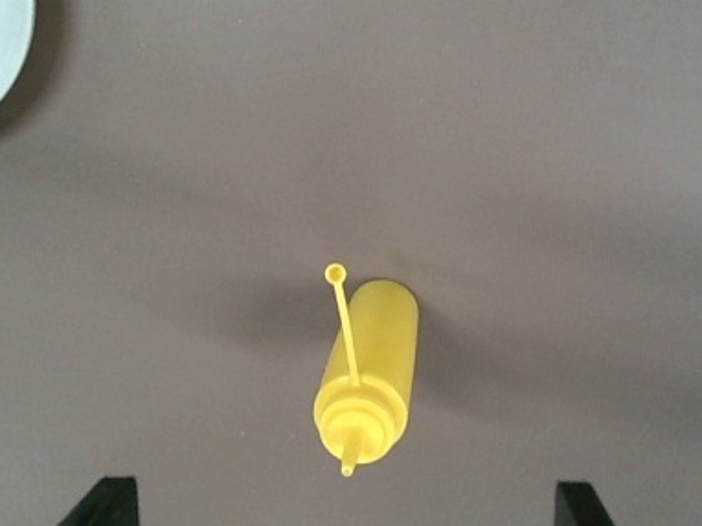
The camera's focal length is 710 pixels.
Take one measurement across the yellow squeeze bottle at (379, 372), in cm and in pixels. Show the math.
Real size ≈ 4.9 cm
Edges: (325, 368), (413, 375)
Size in the image = √((413 − 325)² + (375 − 368)²) = 88 px
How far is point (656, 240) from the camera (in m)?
0.46
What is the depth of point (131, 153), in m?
0.47
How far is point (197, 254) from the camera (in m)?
0.49
